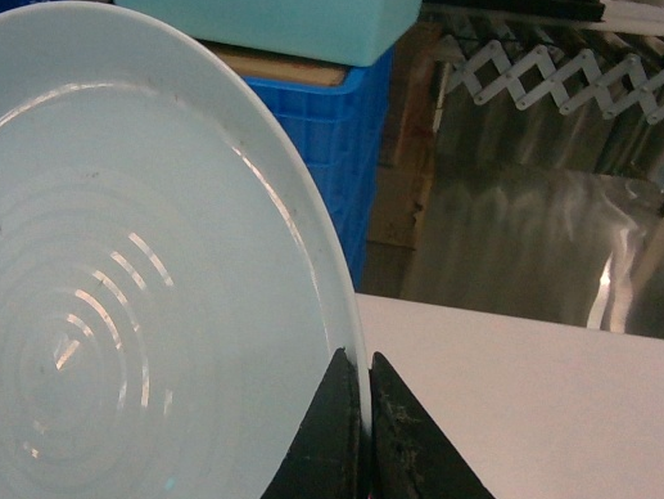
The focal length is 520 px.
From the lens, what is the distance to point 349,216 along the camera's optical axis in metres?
0.576

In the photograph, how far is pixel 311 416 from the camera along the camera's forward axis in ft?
0.258

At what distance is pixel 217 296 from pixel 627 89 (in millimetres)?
1289

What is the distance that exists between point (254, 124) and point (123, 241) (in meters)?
0.051

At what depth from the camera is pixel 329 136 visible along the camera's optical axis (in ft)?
1.541

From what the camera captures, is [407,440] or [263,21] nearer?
[407,440]

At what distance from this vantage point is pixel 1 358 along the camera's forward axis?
13.6 centimetres

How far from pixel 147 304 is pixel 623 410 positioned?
474 mm

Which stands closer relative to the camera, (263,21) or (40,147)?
(40,147)

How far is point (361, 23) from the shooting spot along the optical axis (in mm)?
467

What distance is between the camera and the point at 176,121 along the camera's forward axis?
4.73 inches

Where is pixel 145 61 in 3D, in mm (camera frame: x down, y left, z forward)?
(-43, 42, 116)

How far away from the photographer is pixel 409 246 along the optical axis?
3.333ft

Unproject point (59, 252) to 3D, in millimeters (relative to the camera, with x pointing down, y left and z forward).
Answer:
(1, 72, 134)

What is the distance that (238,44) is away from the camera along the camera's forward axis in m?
0.518

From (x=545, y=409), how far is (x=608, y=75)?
94.4 centimetres

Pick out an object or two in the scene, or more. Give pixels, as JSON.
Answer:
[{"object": "scissor-frame conveyor", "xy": [572, 75]}]

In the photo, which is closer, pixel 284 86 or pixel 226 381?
pixel 226 381
